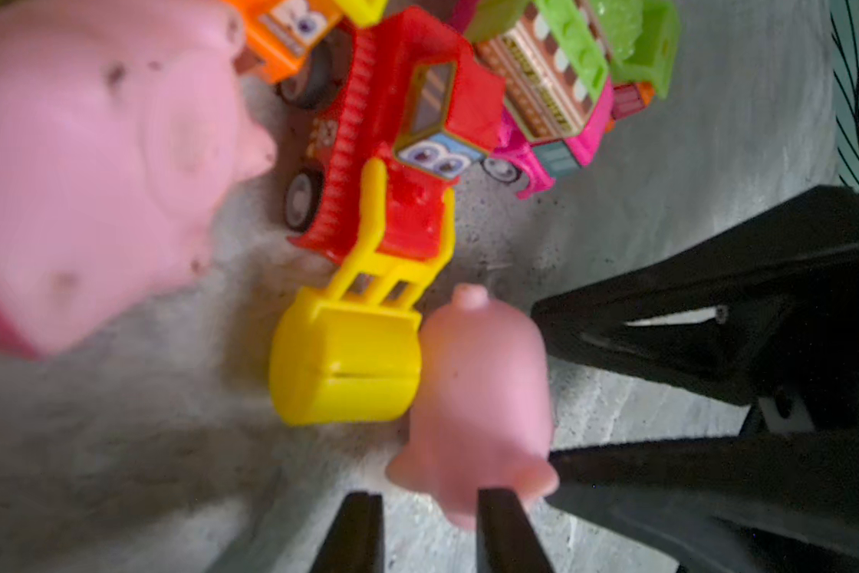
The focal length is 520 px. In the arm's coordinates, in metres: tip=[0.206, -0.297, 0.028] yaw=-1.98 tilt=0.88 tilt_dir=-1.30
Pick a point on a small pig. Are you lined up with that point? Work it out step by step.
Small pig: pixel (476, 408)
Going straight down, the gripper lands at: (360, 476)
Error right in the image ≈ 0.010 m
Error up in the image ≈ 0.016 m
Image right, in the arm's axes = (cos(yaw), sin(yaw)) = (cos(-1.98), sin(-1.98)) = (-0.398, -0.917)
Image up, in the arm's axes = (-sin(yaw), cos(yaw)) = (0.917, -0.398)
Move = error right × image right + error up × image up = 0.010 × (-0.398, -0.917) + 0.016 × (0.917, -0.398) = (0.011, -0.016) m
Goal = tip + move = (0.206, -0.297) + (0.011, -0.016) = (0.217, -0.313) m
Length of the move = √(0.011² + (-0.016)²) = 0.019 m
Lined up (within 0.02 m)? 0.019 < 0.02, so yes
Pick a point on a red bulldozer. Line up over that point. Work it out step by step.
Red bulldozer: pixel (396, 145)
Going straight down, the gripper lands at: (360, 476)
Error right in the image ≈ -0.014 m (measured parallel to the ground, though from here the point appears right of the landing spot)
Error up in the image ≈ 0.062 m
Image right, in the arm's axes = (cos(yaw), sin(yaw)) = (cos(-1.98), sin(-1.98)) = (-0.398, -0.917)
Image up, in the arm's axes = (-sin(yaw), cos(yaw)) = (0.917, -0.398)
Move = error right × image right + error up × image up = -0.014 × (-0.398, -0.917) + 0.062 × (0.917, -0.398) = (0.062, -0.012) m
Goal = tip + move = (0.206, -0.297) + (0.062, -0.012) = (0.268, -0.309) m
Length of the move = √(0.062² + (-0.012)²) = 0.063 m
Lined up before the move (within 0.02 m)? 0.063 ≥ 0.02, so no
